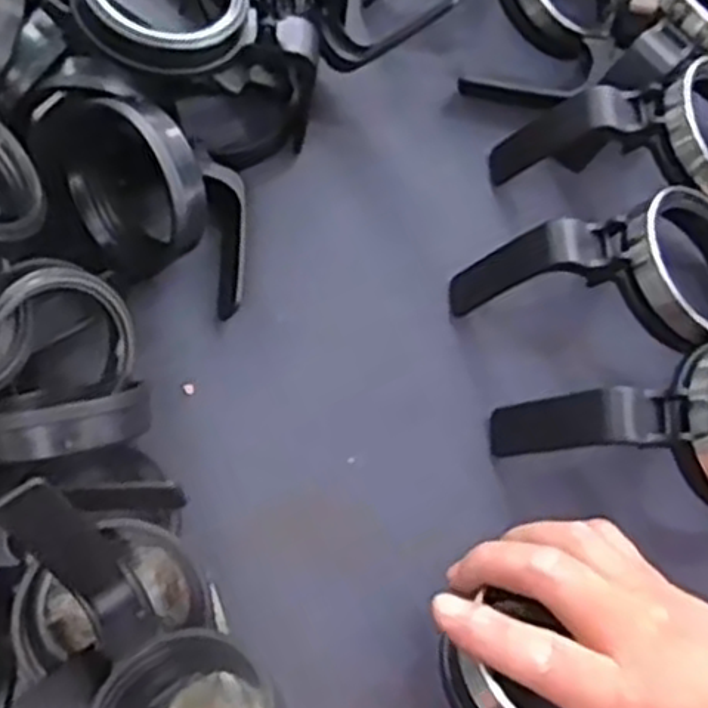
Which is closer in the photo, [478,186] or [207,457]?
[207,457]

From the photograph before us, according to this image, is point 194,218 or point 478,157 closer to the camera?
point 194,218

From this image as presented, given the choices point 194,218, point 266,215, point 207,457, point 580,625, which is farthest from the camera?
point 266,215

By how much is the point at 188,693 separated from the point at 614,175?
0.998 feet

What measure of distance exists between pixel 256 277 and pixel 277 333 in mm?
30

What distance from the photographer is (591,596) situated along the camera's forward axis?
1.118 ft

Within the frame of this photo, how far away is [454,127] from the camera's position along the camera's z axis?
0.493 m

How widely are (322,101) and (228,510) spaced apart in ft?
0.701

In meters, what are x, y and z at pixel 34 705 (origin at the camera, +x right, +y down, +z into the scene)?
(-0.117, 0.129, 0.364)

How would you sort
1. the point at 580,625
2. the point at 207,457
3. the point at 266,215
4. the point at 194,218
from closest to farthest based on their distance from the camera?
the point at 580,625, the point at 194,218, the point at 207,457, the point at 266,215

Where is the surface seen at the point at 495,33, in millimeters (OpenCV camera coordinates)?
(76, -172, 513)

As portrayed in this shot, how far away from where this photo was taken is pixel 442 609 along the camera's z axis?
342 millimetres

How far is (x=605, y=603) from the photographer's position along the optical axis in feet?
1.116

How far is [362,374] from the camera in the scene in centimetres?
44.5

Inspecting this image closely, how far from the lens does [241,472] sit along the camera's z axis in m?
0.426

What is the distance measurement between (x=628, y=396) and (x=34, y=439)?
0.747ft

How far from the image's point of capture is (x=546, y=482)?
1.380ft

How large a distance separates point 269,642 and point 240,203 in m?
0.197

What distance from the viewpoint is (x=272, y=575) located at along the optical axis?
1.330 ft

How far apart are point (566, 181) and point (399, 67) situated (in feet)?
0.351

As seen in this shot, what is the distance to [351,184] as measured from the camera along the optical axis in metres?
0.481

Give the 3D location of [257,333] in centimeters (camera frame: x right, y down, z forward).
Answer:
(-4.4, -1.0, 45.0)

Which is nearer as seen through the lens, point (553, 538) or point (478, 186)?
point (553, 538)
